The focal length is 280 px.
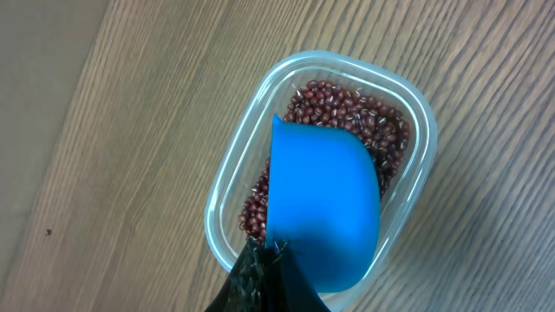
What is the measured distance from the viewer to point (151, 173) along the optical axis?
12.13 inches

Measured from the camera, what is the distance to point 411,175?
15.9 centimetres

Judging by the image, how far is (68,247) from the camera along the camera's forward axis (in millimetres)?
346

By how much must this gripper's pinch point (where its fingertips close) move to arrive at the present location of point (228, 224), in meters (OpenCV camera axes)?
(-0.033, 0.015, 0.104)

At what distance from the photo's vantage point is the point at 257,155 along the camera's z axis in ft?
0.699

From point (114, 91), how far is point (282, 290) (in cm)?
34.9

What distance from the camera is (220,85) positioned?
283 millimetres

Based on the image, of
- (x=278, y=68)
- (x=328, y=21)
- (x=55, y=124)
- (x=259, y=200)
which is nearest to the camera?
(x=278, y=68)

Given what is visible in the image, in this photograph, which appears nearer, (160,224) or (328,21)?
(328,21)

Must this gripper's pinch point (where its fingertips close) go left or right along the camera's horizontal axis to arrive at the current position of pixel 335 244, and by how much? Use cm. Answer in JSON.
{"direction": "right", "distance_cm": 2.4}

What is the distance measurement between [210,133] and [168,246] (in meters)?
0.128

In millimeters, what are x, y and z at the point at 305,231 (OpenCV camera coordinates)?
(12, 30, 108)

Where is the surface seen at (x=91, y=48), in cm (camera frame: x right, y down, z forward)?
(-23.1, -13.4, 35.1)

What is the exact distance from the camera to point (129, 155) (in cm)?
32.0

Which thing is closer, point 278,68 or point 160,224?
point 278,68

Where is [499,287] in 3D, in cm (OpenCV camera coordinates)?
(15.9, 9.4, 19.8)

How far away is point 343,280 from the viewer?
11.4cm

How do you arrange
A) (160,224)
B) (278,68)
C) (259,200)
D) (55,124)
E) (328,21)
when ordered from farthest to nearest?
1. (55,124)
2. (160,224)
3. (328,21)
4. (259,200)
5. (278,68)

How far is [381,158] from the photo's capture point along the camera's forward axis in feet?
0.607

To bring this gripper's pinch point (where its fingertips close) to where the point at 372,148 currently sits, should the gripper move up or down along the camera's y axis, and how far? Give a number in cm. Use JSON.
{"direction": "up", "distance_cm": 3.9}

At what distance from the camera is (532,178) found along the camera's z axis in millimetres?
194

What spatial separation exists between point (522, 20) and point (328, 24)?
0.140 metres

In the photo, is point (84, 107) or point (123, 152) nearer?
point (123, 152)

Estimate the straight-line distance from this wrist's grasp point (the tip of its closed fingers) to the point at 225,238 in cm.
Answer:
10.8

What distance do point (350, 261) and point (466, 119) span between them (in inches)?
6.49

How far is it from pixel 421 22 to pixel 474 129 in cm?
9.5

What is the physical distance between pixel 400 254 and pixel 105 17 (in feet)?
1.361
